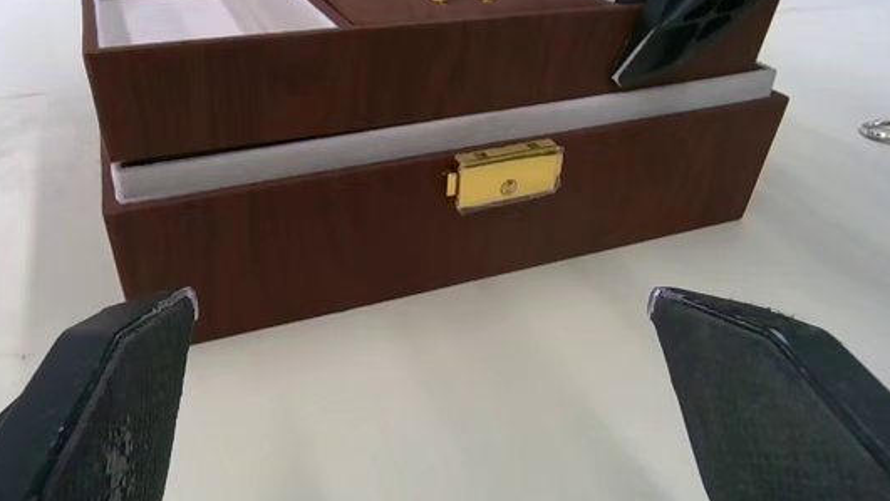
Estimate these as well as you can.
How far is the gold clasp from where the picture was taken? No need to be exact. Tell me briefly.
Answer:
Around 19 centimeters.
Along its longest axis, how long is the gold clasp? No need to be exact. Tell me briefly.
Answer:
Looks like 4 centimeters.
